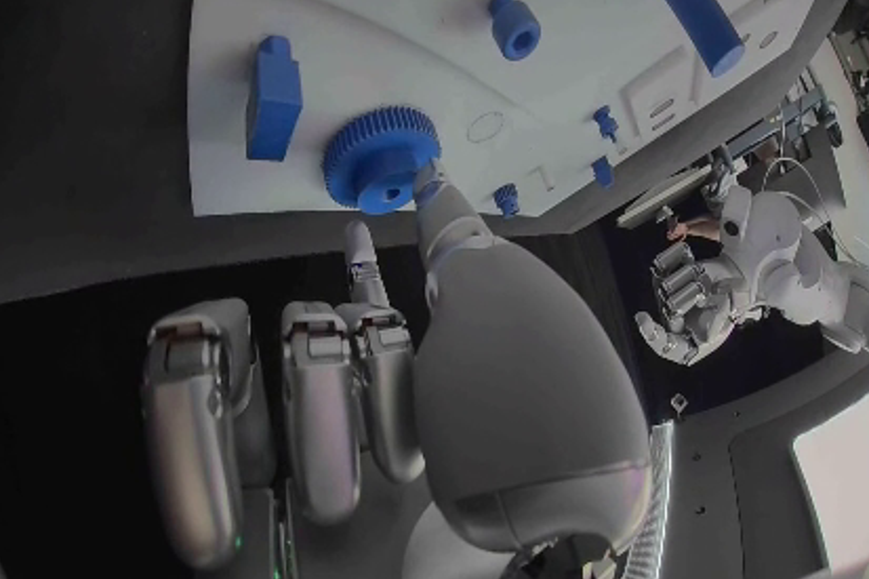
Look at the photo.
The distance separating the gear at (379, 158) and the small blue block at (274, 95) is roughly 0.062 m.
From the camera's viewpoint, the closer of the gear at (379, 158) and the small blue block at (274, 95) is the small blue block.
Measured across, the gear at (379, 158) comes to 0.055 m.
